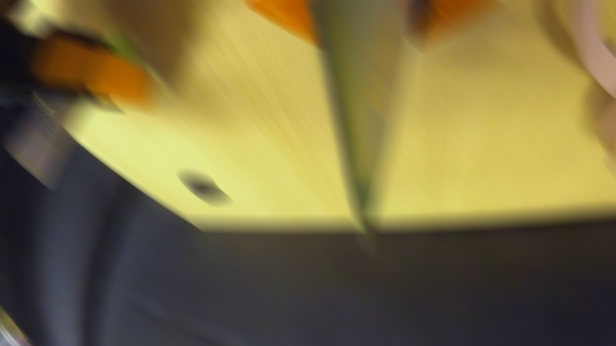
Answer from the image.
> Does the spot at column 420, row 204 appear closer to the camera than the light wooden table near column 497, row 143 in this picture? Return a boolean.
false
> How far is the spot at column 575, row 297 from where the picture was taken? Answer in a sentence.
It's about 0.215 m away.
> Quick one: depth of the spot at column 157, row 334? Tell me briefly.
Maybe 0.386 m.
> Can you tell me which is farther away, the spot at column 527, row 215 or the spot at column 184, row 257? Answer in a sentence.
My answer is the spot at column 184, row 257.
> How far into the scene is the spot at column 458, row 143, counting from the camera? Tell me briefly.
Around 0.237 m.
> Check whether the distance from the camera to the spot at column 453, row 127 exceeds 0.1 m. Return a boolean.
true
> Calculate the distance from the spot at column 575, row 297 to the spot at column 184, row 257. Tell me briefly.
Looks like 0.595 m.
